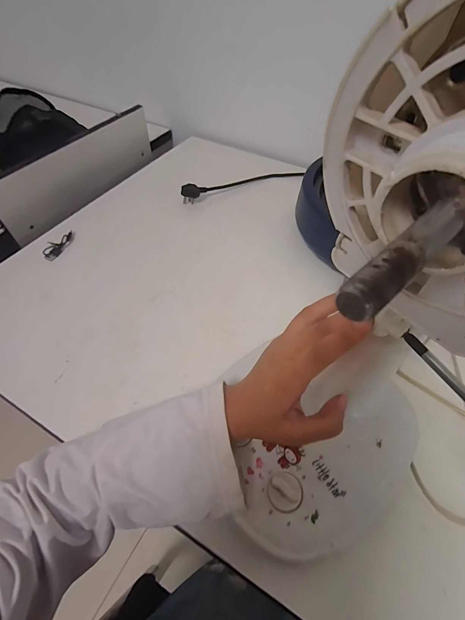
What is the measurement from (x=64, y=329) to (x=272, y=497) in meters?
0.331

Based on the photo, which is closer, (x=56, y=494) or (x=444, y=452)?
(x=56, y=494)

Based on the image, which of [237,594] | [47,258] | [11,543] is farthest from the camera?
[47,258]

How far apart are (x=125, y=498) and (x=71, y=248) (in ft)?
1.358

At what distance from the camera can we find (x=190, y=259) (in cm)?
49.5

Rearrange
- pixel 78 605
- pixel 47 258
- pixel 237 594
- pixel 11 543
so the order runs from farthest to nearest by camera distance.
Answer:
pixel 78 605, pixel 47 258, pixel 237 594, pixel 11 543

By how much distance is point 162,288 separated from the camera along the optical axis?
0.459 meters

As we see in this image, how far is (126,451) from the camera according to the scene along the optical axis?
0.254 m

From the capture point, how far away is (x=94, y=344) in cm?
39.5

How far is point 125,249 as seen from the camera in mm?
510

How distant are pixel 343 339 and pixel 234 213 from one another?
42.5 cm

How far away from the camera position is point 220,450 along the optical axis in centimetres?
24.5

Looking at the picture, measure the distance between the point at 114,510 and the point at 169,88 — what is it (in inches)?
47.70

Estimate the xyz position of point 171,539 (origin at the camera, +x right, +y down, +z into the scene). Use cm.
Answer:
(-17.4, 65.7, 84.2)

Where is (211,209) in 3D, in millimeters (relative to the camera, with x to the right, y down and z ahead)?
(-41, -191, 561)

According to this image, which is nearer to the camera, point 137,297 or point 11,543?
point 11,543

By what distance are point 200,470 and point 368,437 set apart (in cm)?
16.6

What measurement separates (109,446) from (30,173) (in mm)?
504

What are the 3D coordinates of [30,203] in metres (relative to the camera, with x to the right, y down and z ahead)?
(-0.375, -0.198, 0.545)

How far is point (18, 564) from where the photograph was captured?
0.218 m

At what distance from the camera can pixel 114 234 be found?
522 millimetres

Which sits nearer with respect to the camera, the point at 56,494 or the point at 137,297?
the point at 56,494

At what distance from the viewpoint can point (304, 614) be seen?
0.823ft
